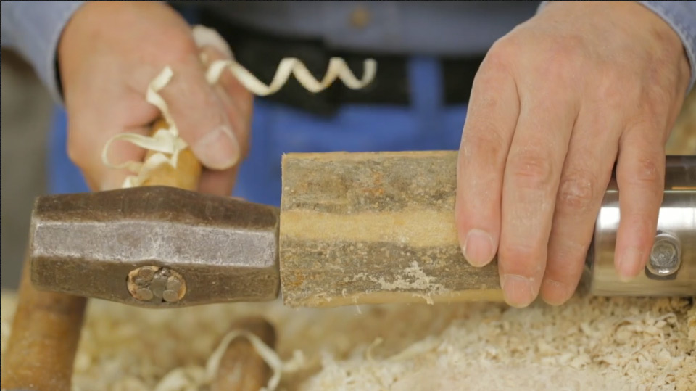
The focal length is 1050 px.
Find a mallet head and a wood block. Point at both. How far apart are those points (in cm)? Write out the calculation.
Mallet head: at (155, 247), depth: about 46.0 cm
Wood block: at (375, 231), depth: about 45.4 cm
Gap across the image: about 9.6 cm
Depth gap = 46.0 - 45.4 = 0.6 cm
Straight-line distance = sqrt(gap across the image^2 + depth gap^2) = sqrt(9.6^2 + 0.6^2) = 9.6 cm
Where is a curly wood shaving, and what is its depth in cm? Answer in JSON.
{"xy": [212, 76], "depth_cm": 57.0}
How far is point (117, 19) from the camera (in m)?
0.59
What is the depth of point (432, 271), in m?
0.46
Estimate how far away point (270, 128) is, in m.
0.71
